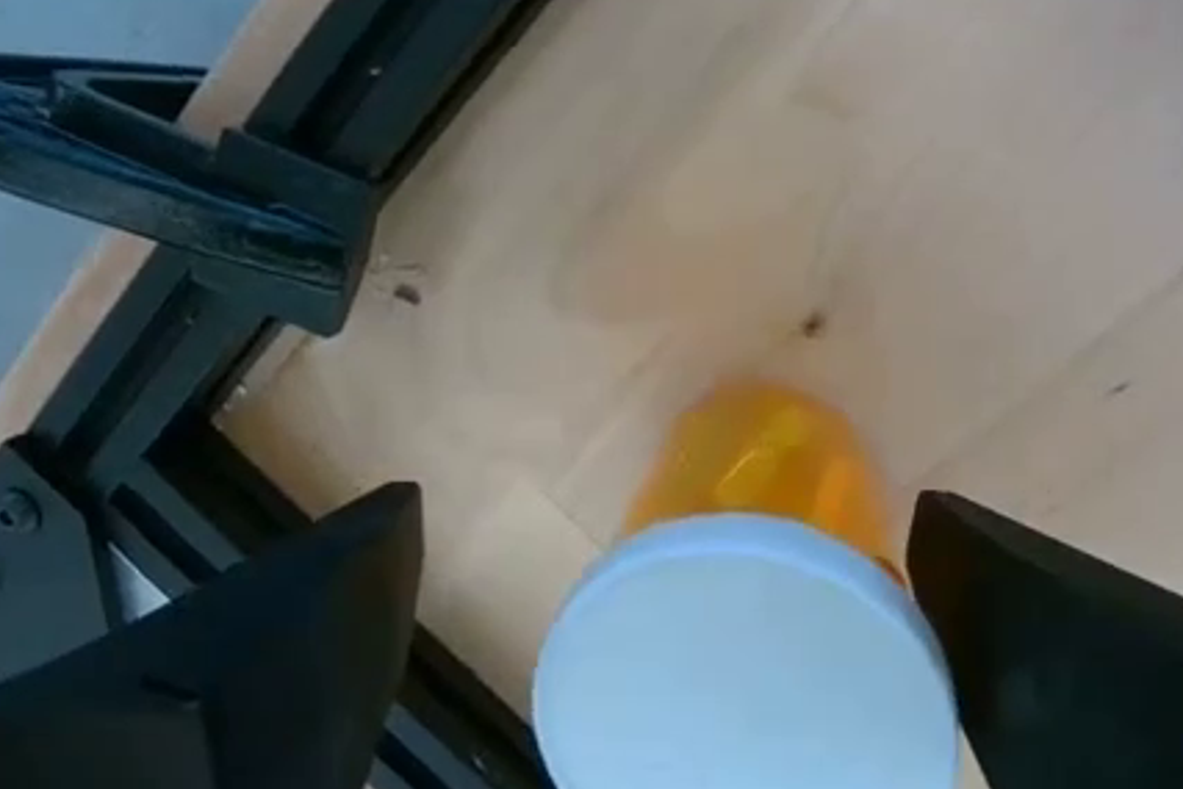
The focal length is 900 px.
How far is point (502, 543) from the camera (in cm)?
17.1
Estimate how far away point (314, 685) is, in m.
0.08
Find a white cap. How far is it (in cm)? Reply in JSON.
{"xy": [743, 712], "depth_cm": 9.4}
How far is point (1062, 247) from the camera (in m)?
0.14
